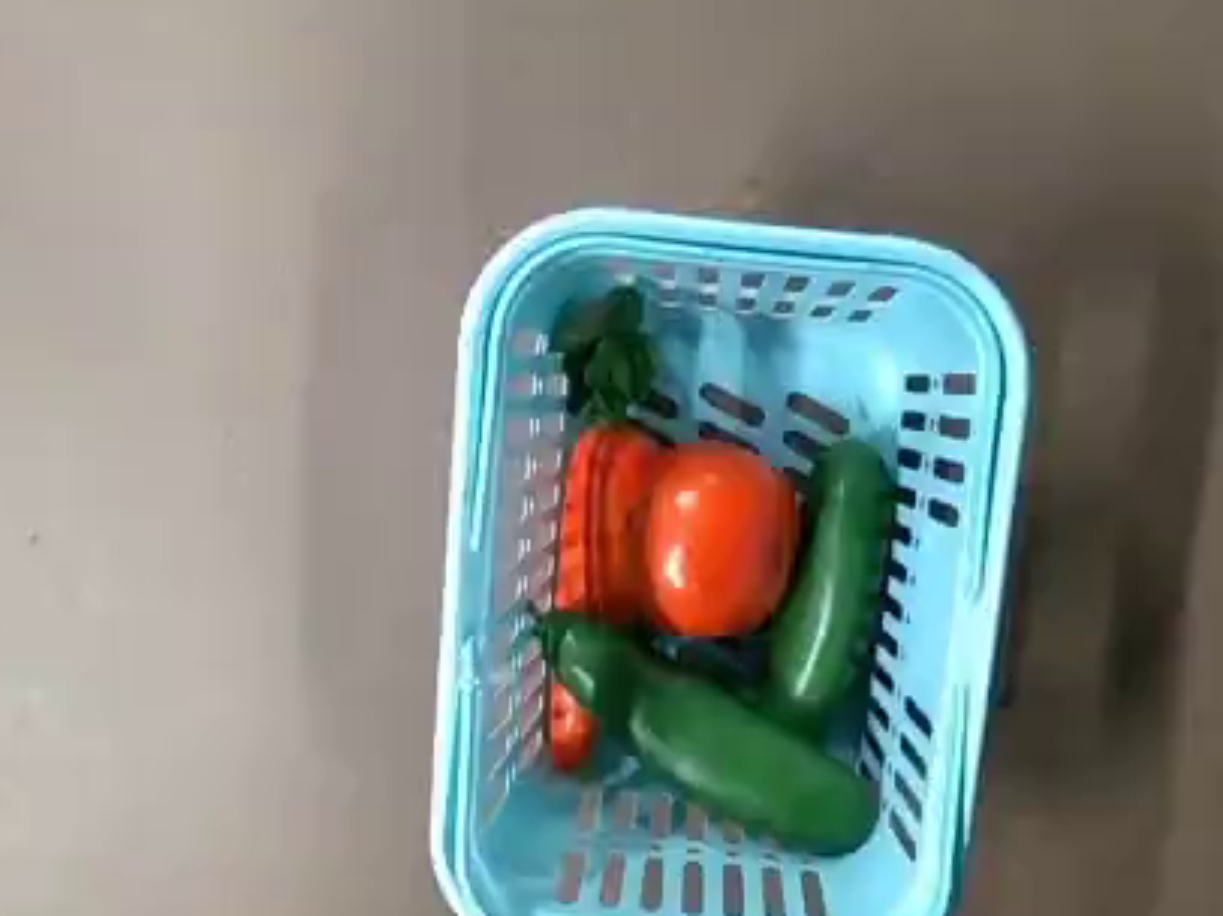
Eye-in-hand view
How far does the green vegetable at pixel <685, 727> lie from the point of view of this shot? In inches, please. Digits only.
20.0
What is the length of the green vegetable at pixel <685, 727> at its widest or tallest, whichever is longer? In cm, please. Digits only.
16.8
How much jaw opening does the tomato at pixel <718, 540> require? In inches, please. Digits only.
2.6
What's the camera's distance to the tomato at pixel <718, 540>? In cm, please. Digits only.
49.5
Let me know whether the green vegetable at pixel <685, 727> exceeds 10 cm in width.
No
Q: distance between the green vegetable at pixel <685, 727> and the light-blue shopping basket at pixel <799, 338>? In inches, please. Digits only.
7.5
